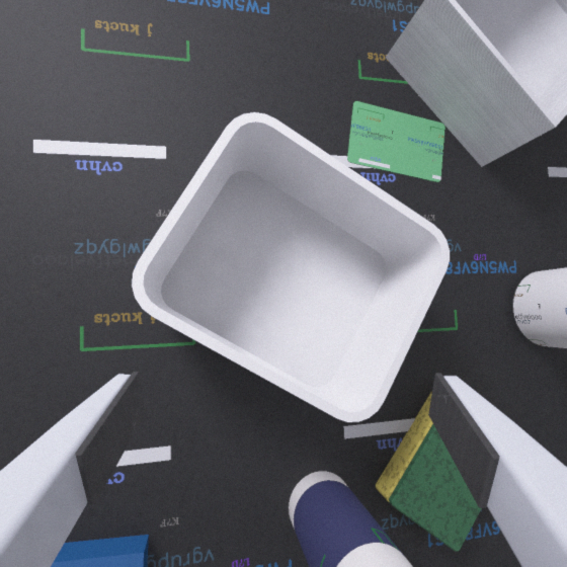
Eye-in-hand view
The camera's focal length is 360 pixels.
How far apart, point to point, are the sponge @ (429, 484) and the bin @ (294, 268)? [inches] ~7.2 inches
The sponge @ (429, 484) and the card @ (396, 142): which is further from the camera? the card
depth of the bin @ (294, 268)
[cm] ~27.4 centimetres
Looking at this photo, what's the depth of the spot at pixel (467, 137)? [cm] ~30.9 centimetres
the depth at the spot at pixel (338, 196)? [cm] ~24.0 centimetres
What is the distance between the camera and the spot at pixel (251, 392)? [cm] ~26.2 centimetres
